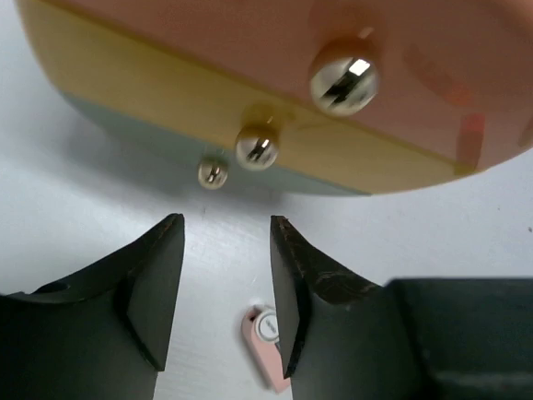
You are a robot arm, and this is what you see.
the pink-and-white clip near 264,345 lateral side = right
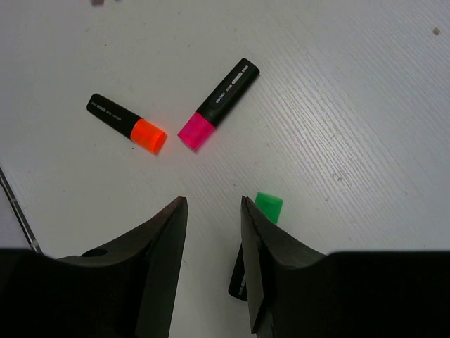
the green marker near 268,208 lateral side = right
